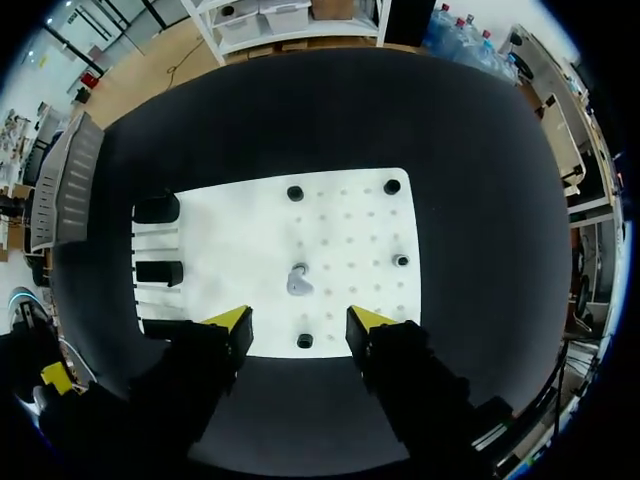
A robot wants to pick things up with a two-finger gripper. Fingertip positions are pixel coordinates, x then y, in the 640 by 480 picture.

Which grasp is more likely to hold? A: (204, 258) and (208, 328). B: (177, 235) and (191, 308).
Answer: B

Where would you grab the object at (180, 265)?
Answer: [[181, 242], [189, 301]]

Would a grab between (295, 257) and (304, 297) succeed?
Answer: Yes

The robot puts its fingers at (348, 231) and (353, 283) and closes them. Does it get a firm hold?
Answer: No

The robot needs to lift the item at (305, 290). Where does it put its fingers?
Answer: [[277, 275], [327, 275]]

